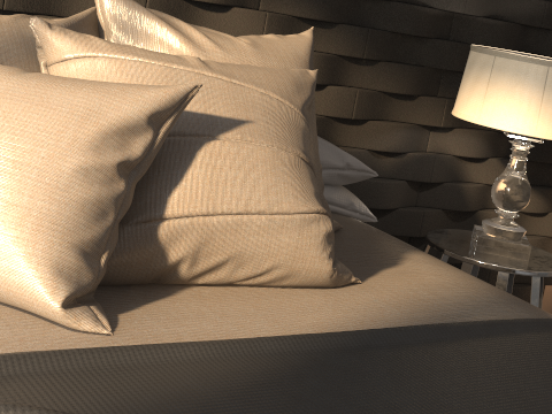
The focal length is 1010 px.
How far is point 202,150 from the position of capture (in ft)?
5.99

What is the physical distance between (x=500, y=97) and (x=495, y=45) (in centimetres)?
61

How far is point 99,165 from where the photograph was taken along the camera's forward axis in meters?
1.61

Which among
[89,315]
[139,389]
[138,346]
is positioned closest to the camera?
[139,389]

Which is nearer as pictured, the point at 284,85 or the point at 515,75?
the point at 284,85

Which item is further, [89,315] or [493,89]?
[493,89]

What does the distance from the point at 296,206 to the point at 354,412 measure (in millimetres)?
564

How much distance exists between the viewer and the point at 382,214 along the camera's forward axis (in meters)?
3.51

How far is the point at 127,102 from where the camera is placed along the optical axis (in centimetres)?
166

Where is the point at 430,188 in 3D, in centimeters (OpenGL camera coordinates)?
(55, 7, -361)

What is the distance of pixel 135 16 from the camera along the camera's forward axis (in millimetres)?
2209

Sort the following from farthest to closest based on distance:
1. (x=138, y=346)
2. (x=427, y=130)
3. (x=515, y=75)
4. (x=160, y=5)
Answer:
(x=427, y=130) > (x=515, y=75) > (x=160, y=5) > (x=138, y=346)

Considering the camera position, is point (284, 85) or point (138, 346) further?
point (284, 85)

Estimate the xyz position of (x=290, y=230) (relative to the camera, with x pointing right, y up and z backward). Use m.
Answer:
(0.03, -0.04, -1.87)

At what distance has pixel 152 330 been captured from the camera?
1.61 meters

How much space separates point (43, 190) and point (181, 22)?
0.82 metres

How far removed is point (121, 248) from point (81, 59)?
1.31 feet

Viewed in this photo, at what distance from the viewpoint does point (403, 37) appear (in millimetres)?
3346

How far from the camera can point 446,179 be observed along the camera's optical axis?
3.62 m

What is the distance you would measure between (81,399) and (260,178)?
0.68 meters

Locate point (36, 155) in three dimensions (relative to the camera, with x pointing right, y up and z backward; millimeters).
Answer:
(-375, 80, -1578)

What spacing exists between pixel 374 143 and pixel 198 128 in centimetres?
160

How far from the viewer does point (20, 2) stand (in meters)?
2.56
